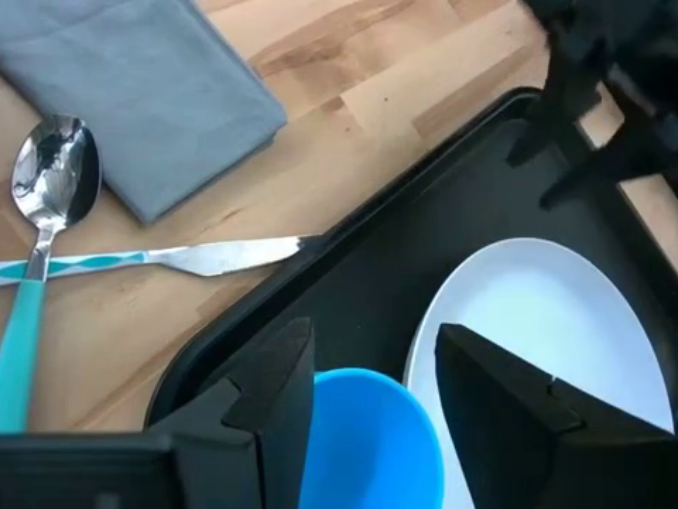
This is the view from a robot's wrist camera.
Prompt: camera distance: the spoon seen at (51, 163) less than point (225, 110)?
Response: yes

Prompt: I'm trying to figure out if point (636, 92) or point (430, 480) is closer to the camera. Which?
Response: point (430, 480)

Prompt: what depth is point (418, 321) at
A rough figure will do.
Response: 32 cm

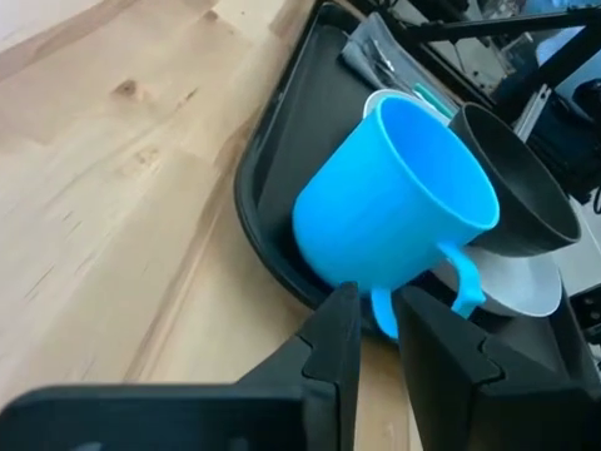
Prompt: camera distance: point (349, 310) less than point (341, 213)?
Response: yes

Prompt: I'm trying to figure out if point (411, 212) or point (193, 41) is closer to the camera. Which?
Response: point (411, 212)

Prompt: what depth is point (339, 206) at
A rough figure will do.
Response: 20 cm

